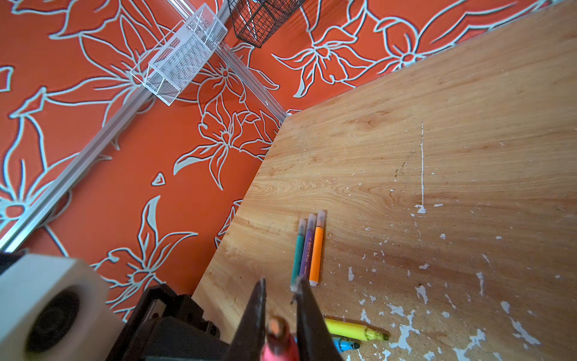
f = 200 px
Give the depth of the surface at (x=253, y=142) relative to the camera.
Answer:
Approx. 83 centimetres.
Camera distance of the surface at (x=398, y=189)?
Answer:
Approx. 34 centimetres.
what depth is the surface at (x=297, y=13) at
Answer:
Approx. 55 centimetres.
